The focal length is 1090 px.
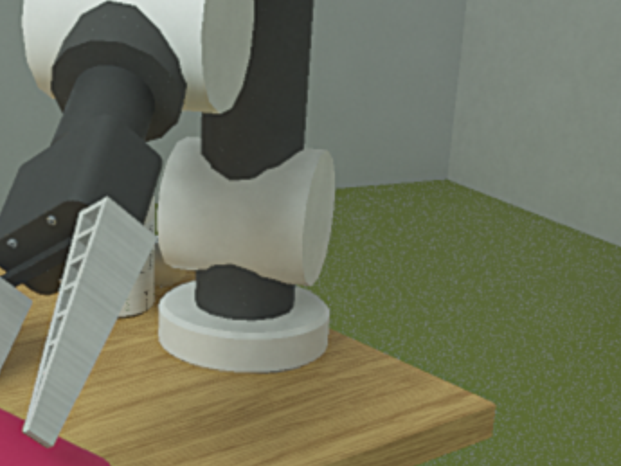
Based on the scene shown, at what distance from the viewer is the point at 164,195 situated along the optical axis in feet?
2.744

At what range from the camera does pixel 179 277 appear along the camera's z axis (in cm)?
103.3

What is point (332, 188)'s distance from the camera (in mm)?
898

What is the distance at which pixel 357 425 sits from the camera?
2.540 feet

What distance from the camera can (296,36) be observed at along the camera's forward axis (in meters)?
0.813

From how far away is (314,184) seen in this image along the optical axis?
0.830 m

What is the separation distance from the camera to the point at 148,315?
953 millimetres

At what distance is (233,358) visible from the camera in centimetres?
83.7
